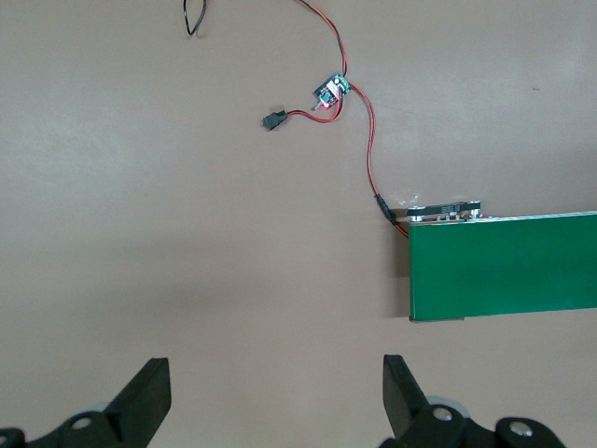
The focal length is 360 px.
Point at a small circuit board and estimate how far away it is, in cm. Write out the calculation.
Position in the image: (337, 86)
Endpoints: (314, 106), (345, 79)
Size in the image = √((345 - 314)² + (106 - 79)²) = 41 px
Actual size ≈ 6.2 cm
Depth = focal length · actual size / size in the image = 360 · 6.2 / 41 = 54.4 cm
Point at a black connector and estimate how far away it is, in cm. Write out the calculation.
Position in the image: (274, 119)
Endpoints: (264, 125), (286, 114)
Size in the image = √((286 - 264)² + (125 - 114)²) = 25 px
Actual size ≈ 3.9 cm
Depth = focal length · actual size / size in the image = 360 · 3.9 / 25 = 56.2 cm
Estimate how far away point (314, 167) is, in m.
0.590
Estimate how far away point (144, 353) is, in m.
0.641
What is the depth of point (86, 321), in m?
0.631
